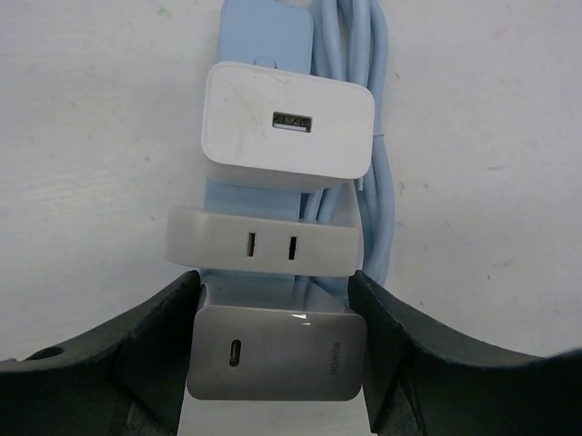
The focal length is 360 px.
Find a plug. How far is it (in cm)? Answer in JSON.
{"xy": [274, 340], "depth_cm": 10.6}
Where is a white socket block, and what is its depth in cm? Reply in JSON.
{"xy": [282, 129], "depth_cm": 11.0}
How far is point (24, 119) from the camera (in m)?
0.169
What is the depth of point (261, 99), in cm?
10.8
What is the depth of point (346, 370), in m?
0.109
